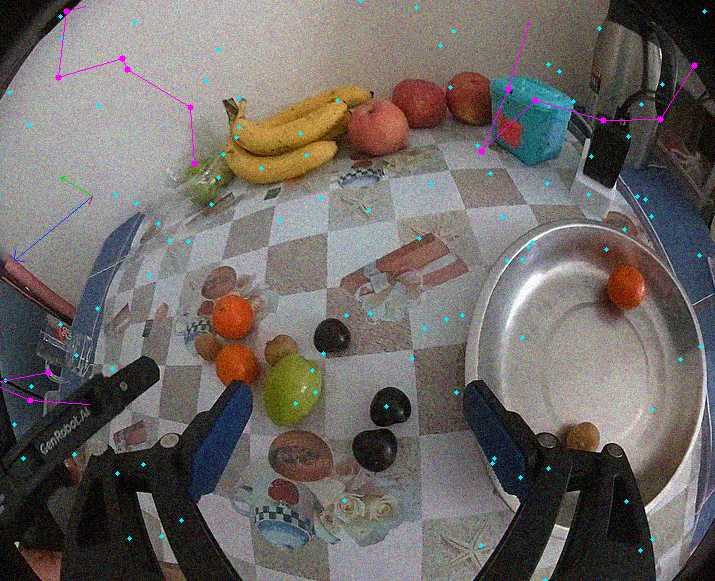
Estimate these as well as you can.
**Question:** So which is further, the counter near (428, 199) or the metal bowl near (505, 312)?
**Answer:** the counter

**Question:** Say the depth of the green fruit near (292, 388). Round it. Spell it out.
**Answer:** seven inches

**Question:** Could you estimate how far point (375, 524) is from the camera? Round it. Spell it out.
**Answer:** five inches

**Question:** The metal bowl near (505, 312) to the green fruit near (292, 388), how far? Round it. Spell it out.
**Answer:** six inches

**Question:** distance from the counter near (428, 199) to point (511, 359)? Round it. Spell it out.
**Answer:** six inches

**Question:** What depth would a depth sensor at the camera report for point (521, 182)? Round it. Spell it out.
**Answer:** nine inches

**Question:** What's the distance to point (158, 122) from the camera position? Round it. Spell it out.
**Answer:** thirteen inches

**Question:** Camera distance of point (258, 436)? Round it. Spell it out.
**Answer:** seven inches

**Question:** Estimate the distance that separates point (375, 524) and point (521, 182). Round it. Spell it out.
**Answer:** thirteen inches

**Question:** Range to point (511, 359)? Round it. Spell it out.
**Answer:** six inches

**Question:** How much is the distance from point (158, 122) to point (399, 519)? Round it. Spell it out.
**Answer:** twenty-five inches

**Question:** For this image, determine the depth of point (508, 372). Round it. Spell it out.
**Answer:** six inches

